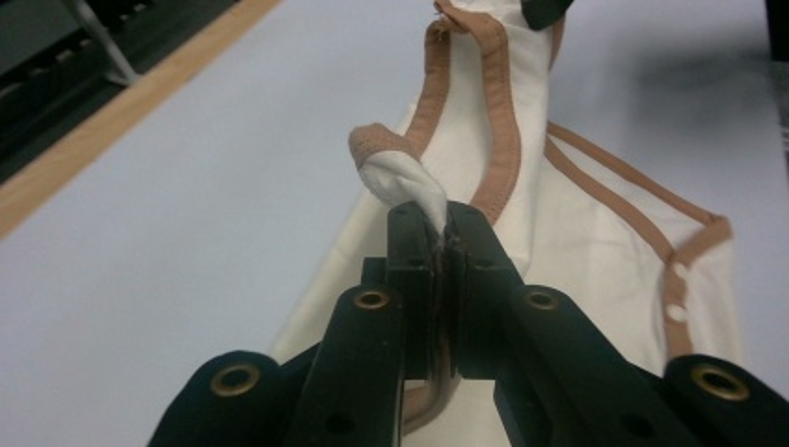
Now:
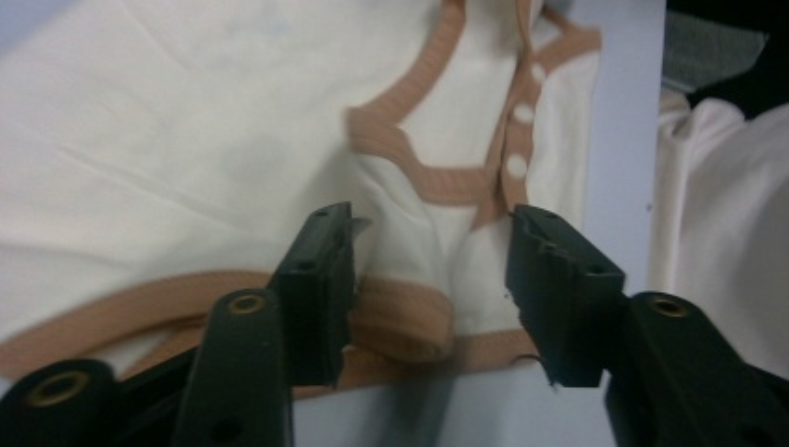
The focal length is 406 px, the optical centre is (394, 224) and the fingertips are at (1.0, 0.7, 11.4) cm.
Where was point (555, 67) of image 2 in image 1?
[693, 261]
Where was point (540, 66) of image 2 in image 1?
[681, 264]
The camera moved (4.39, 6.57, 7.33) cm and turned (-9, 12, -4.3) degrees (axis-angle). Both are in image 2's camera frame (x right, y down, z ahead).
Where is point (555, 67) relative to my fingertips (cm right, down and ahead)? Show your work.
Match in image 1: (693, 261)
Lens distortion: small
Corrected for the turn = (693, 261) rotated by (9, -12, 4.3) degrees = (576, 213)
Shift in y = 213 − 67 = 146 px
Pixels from centre = 213 − 224 = -11 px
Depth = (focal length × move down − pixels from centre × move ahead) / shift = (406 × 6.57 − (-11) × 7.33) / 146 = (2667.42 − (-80.63)) / 146 = 2748.05 / 146 = 18.8 cm
Right of the camera = (x − centre x) × depth / focal length = (555 − 394) × 18.8 / 406 = 7.5 cm
Down from the camera = (y − centre y) × depth / focal length = (67 − 224) × 18.8 / 406 = -7.3 cm
Offset = (right, down, depth) − fingertips = (7.5, -7.3, 18.8) − (1.0, 0.7, 11.4) = (6.5, -8.0, 7.4) cm
Would the fingertips close on that exact spot? no
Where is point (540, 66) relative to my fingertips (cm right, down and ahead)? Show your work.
Match in image 1: (681, 264)
Lens distortion: small
Corrected for the turn = (681, 264) rotated by (9, -12, 4.3) degrees = (566, 215)
Shift in y = 215 − 66 = 149 px
Pixels from centre = 215 − 224 = -9 px
Depth = (focal length × move down − pixels from centre × move ahead) / shift = (406 × 6.57 − (-9) × 7.33) / 149 = (2667.42 − (-65.97)) / 149 = 2733.39 / 149 = 18.3 cm
Right of the camera = (x − centre x) × depth / focal length = (540 − 394) × 18.3 / 406 = 6.6 cm
Down from the camera = (y − centre y) × depth / focal length = (66 − 224) × 18.3 / 406 = -7.1 cm
Offset = (right, down, depth) − fingertips = (6.6, -7.1, 18.3) − (1.0, 0.7, 11.4) = (5.6, -7.8, 6.9) cm
Would the fingertips close on that exact spot? no
